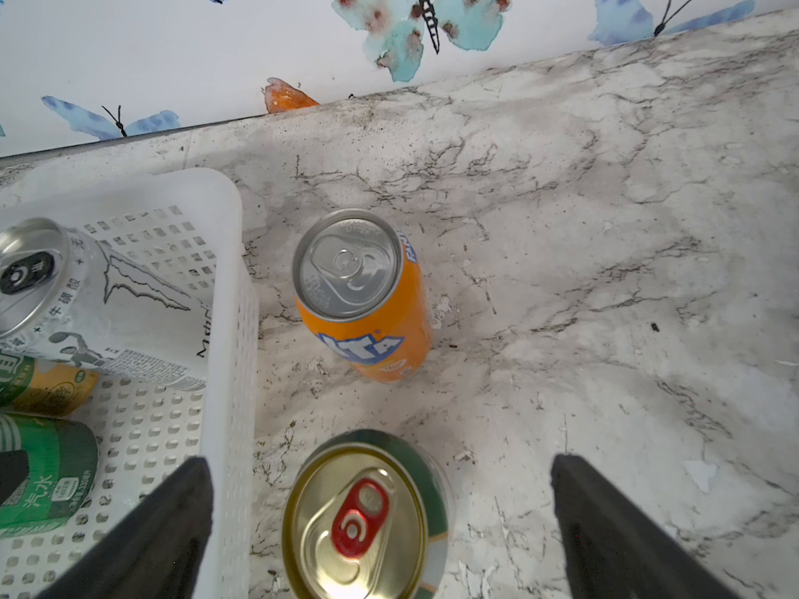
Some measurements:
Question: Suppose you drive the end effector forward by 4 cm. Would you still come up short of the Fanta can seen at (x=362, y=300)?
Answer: yep

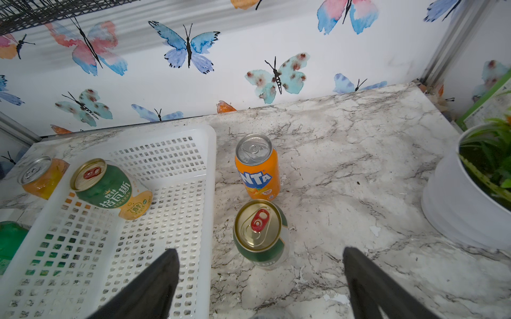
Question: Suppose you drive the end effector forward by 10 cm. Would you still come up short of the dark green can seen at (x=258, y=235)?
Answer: nope

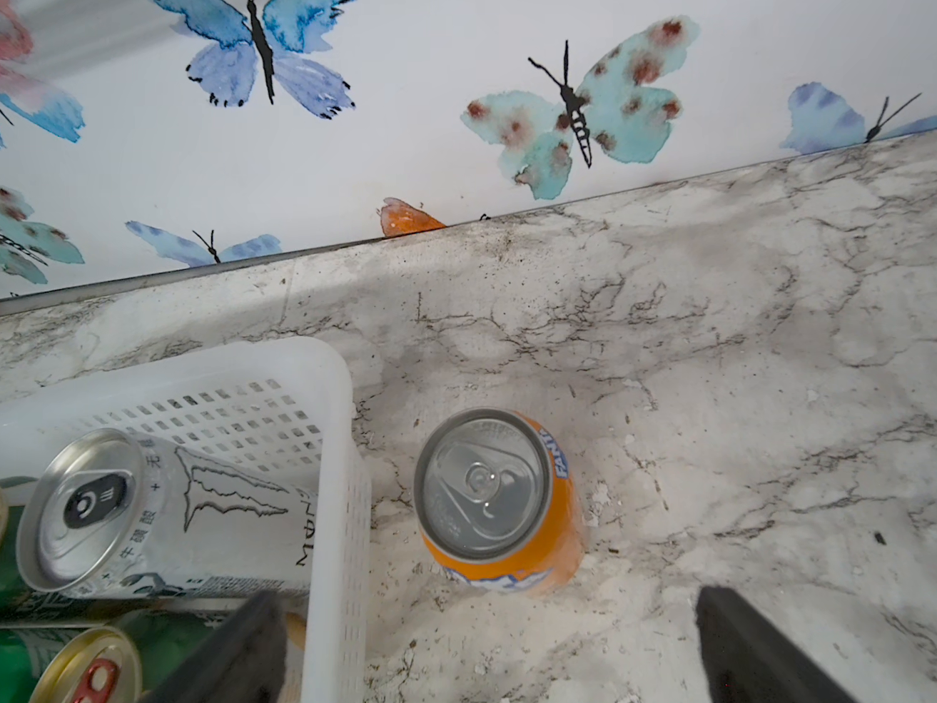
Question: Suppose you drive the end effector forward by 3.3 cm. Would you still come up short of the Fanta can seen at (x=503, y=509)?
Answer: yep

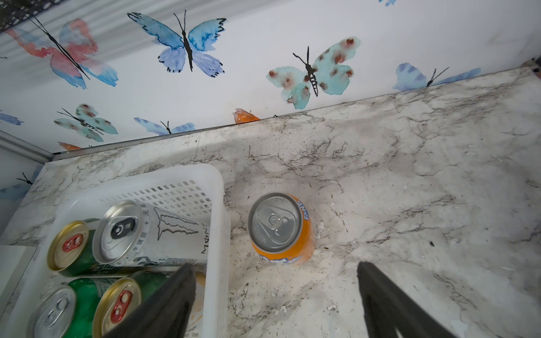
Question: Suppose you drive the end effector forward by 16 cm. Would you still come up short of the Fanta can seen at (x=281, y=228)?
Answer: nope

